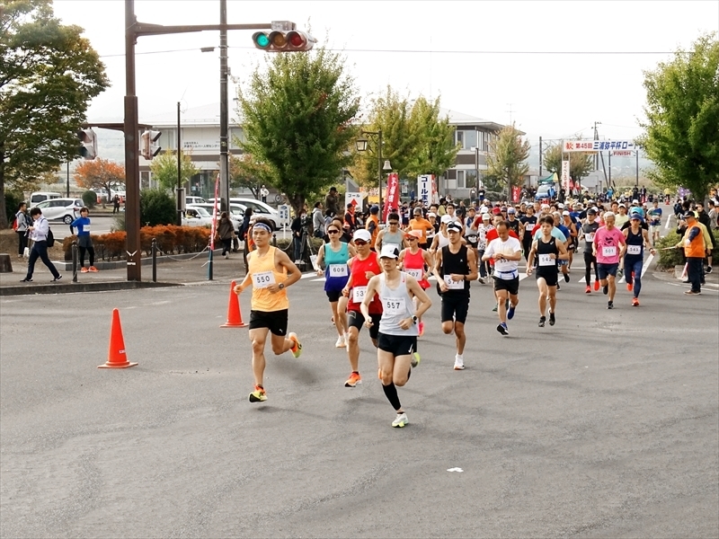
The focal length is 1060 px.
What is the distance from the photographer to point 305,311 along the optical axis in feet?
67.0

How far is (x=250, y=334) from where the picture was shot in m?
11.3

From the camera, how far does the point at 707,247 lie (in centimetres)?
2539

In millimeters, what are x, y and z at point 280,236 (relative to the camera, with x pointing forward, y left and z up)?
(46031, 3430, 1431)

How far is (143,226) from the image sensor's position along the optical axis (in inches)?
1344

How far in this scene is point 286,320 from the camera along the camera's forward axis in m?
11.4

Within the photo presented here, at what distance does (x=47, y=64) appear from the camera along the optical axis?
121 ft

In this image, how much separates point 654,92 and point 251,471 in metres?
28.5

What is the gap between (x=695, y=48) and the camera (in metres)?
34.3

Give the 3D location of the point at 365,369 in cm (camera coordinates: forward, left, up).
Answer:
(1431, -8, -136)

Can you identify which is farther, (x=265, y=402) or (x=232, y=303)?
(x=232, y=303)

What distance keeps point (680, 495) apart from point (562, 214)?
16.8 m

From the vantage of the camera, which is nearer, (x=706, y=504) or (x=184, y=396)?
(x=706, y=504)

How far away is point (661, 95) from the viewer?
34.6m

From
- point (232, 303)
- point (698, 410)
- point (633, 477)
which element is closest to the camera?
point (633, 477)

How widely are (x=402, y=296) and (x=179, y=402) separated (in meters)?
3.61

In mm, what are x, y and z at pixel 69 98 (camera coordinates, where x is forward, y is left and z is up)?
(35969, 9878, 5835)

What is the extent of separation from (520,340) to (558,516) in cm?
789

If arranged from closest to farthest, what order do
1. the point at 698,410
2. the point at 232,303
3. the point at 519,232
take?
1. the point at 698,410
2. the point at 232,303
3. the point at 519,232

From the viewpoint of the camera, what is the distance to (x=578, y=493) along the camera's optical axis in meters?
9.59

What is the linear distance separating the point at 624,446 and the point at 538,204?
25.1m

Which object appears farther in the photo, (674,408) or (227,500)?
(674,408)

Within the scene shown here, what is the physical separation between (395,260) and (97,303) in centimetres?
1279
